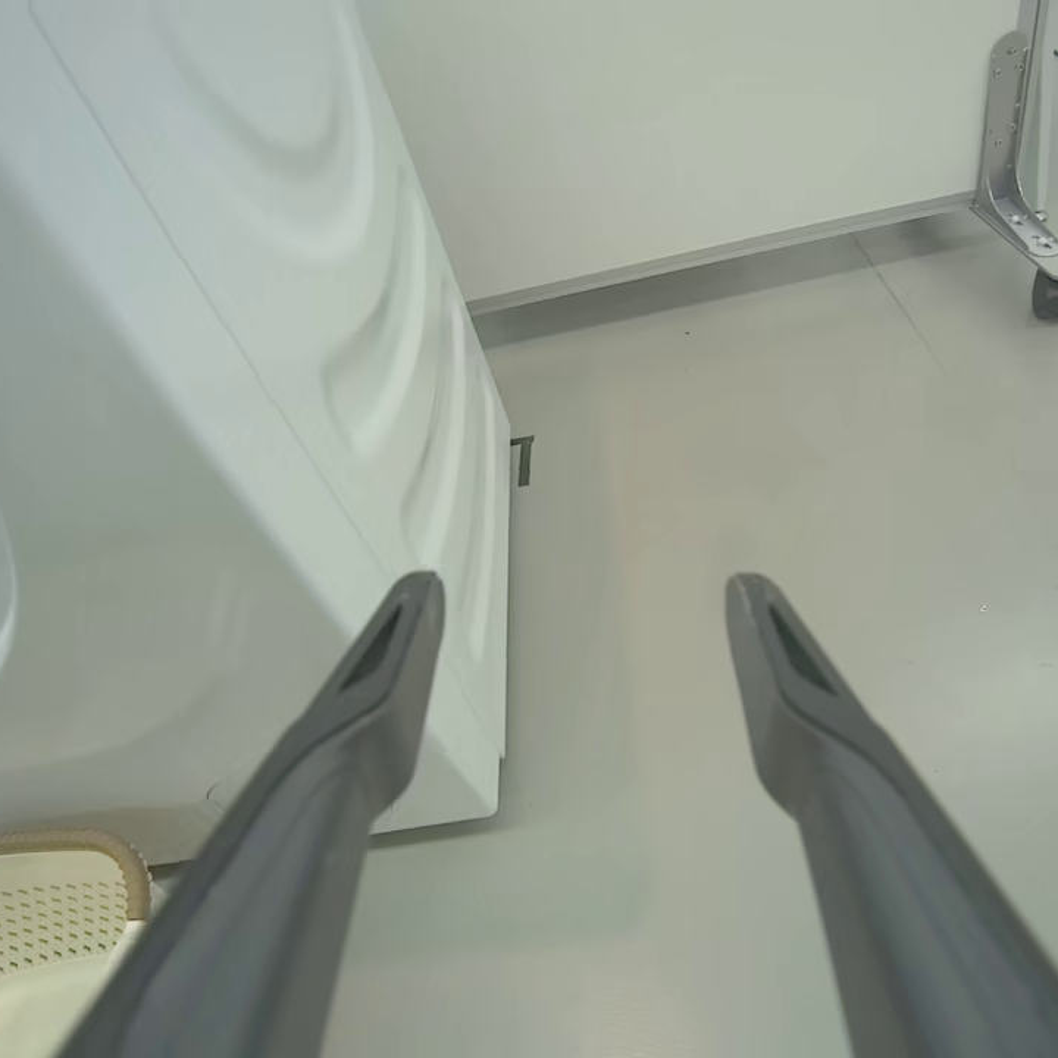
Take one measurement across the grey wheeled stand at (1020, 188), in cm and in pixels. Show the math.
True size ≈ 25.3 cm
Edge pixels: (989, 64), (1053, 317)
Size in the image = √((1053 − 989)² + (317 − 64)²) = 261 px
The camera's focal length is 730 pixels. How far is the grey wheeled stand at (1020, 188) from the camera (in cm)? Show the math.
Depth = focal length × true size ÷ size in the image = 730 × 25.3 ÷ 261 = 70.8 cm
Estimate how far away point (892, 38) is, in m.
0.656
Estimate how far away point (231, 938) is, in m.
0.056
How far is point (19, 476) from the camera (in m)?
0.238
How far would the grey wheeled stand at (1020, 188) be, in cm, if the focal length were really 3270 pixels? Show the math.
Depth = focal length × true size ÷ size in the image = 3270 × 25.3 ÷ 261 = 317.0 cm
